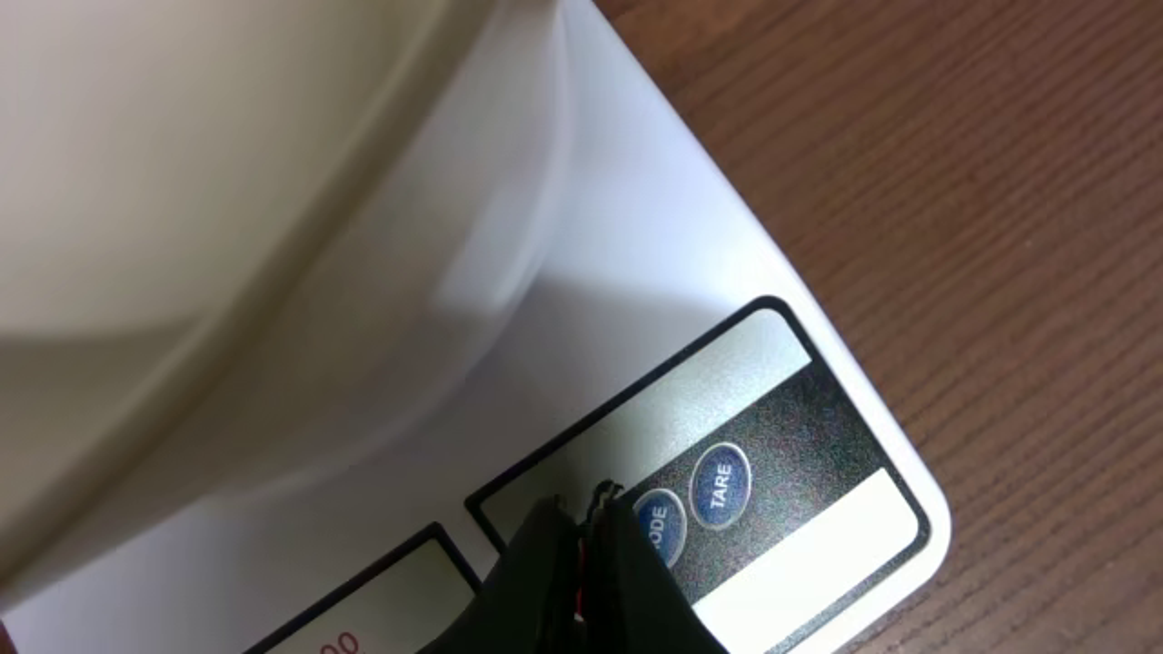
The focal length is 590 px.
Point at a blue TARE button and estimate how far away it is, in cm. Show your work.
Location: (720, 480)
Opposite edges: (721, 444), (721, 529)
Span in pixels = 529 − 444 = 85 px
True span ≈ 1.5 cm
Depth = focal length × true span ÷ span in pixels = 590 × 1.5 ÷ 85 = 10.4 cm
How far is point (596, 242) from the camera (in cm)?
10.9
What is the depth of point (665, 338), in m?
0.107
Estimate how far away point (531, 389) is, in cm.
10.6
